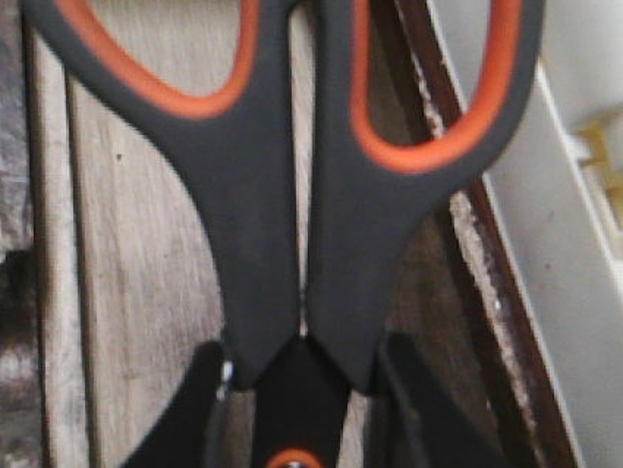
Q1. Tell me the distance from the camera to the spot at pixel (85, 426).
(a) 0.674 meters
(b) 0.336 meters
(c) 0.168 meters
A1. (c)

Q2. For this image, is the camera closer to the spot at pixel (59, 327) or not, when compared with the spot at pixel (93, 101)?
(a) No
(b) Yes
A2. (b)

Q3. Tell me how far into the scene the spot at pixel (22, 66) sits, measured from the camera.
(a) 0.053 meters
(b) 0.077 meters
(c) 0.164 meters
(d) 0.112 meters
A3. (c)

